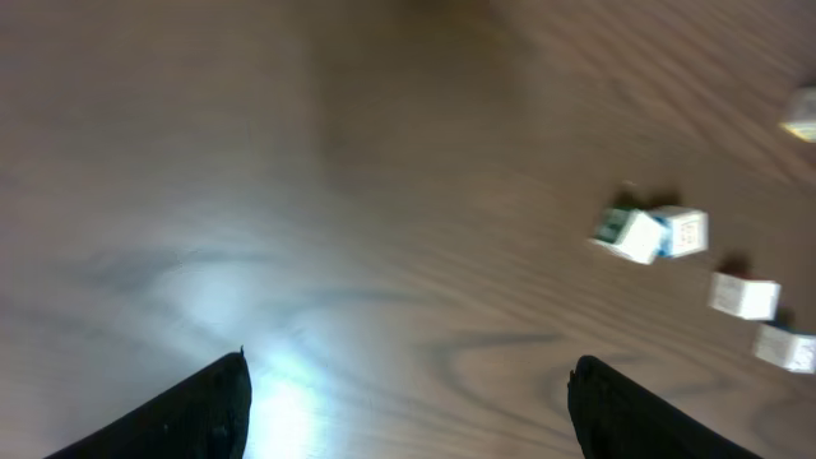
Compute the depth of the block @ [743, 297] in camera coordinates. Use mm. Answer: 323
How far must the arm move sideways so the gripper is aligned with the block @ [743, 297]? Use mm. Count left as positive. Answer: -263
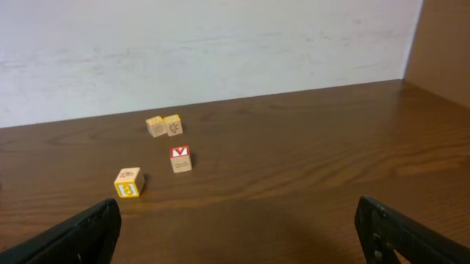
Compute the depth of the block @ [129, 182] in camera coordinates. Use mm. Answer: 332
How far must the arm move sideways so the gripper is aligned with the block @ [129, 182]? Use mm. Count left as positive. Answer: +146
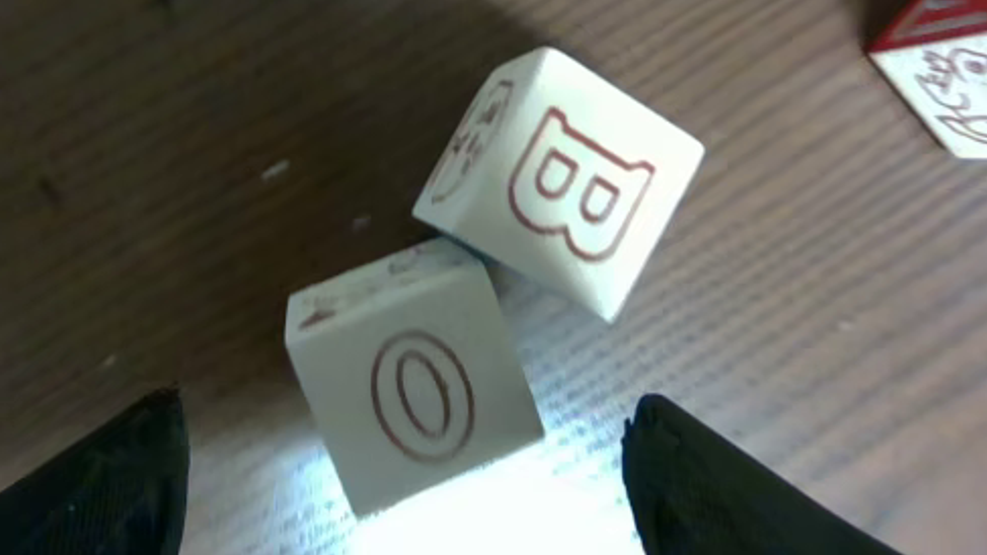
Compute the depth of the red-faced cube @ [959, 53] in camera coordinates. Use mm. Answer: 117
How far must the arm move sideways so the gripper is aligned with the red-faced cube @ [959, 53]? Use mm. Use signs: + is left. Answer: -100
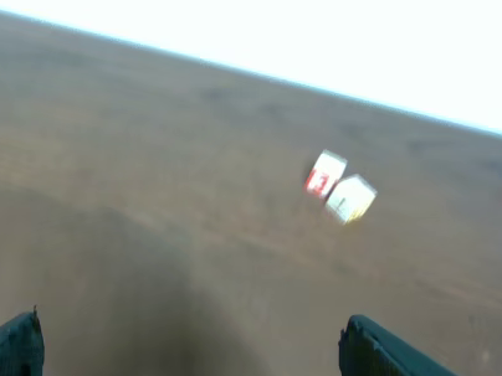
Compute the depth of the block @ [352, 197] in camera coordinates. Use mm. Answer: 407
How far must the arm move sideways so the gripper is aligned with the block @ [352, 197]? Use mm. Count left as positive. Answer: -161
